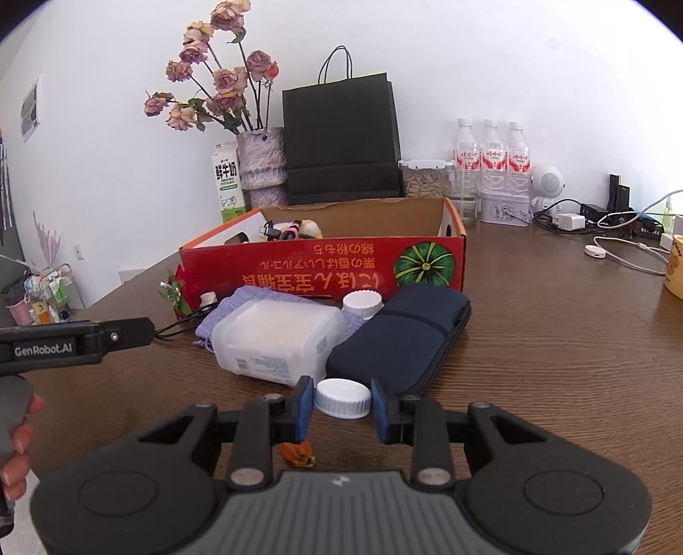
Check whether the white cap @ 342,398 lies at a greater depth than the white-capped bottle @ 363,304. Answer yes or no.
no
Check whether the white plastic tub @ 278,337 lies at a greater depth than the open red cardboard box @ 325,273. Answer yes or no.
no
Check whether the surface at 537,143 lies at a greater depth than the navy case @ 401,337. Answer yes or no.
yes
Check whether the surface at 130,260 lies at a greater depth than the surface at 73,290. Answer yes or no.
no
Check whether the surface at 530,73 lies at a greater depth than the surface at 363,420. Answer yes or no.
yes
